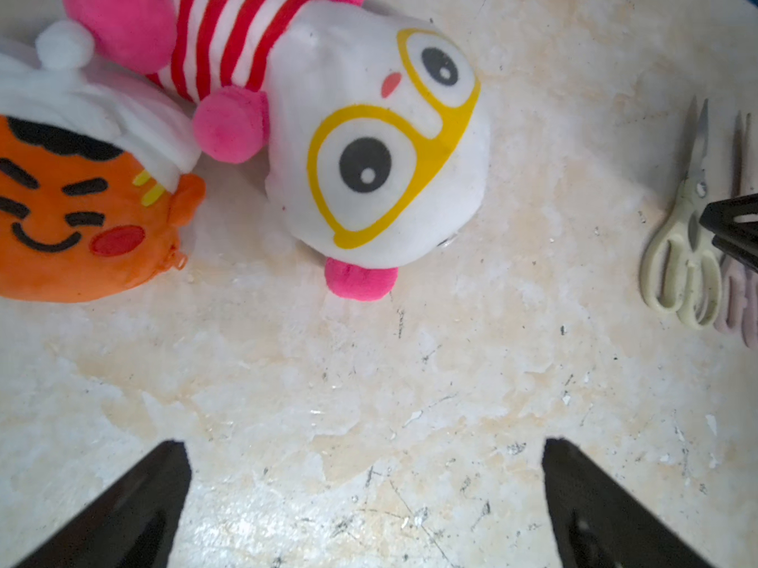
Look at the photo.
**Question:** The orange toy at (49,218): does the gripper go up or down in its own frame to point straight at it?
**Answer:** up

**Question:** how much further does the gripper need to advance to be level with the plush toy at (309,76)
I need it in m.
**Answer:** 0.103 m

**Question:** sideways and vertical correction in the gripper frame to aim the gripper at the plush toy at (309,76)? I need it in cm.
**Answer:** left: 2.6 cm and up: 7.8 cm

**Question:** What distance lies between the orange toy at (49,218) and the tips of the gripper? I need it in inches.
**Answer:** 5.4 in

